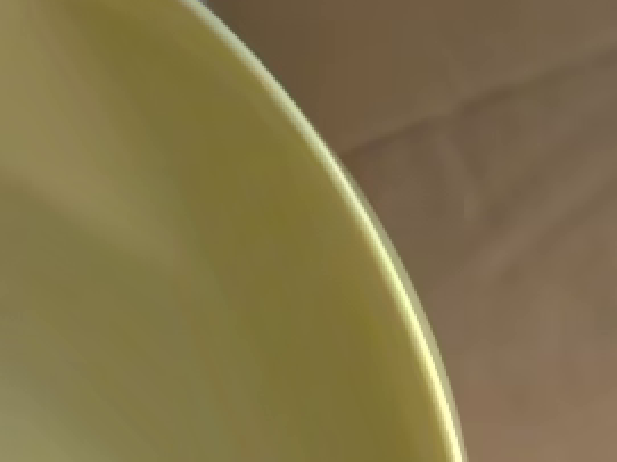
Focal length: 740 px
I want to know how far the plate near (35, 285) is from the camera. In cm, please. I'd say 15.2 cm.
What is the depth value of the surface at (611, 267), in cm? The camera is 39.8 cm from the surface at (611, 267).
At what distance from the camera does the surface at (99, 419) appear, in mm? Its depth is about 148 mm.
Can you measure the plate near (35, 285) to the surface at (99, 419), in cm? 2.8 cm
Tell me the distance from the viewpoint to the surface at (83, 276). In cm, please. It's about 14.8 cm away.
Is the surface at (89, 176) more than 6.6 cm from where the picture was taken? Yes.
